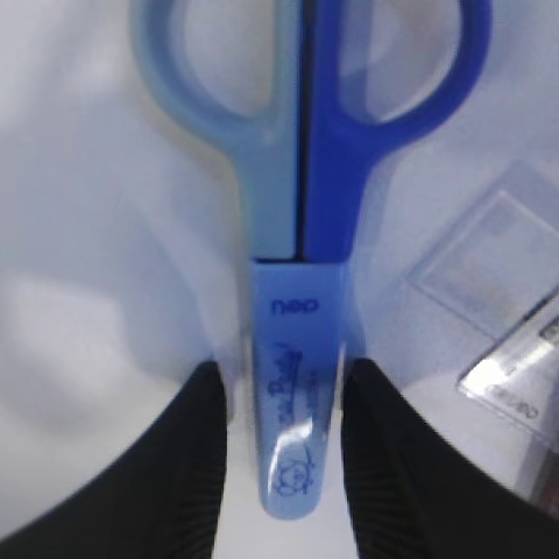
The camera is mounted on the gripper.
The scissors near (303, 210) is the target. How far do I shift sideways and vertically to align in cm? No need to be exact. Reply in plain English. In the wrist camera view, aligning the jaws with the scissors near (303, 210) takes a move of 0 centimeters to the right and 4 centimeters up.
